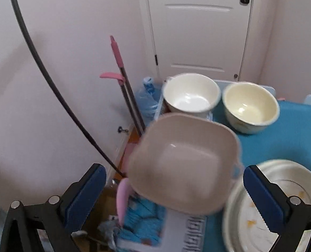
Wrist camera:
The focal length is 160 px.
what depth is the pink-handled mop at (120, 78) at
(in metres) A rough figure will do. 0.59 m
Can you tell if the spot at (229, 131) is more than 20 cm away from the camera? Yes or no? yes
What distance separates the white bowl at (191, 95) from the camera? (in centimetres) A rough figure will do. 36 cm
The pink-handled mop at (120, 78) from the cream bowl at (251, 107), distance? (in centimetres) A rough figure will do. 46 cm
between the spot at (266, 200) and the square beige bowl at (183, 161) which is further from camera the square beige bowl at (183, 161)
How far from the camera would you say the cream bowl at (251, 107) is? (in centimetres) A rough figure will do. 32 cm
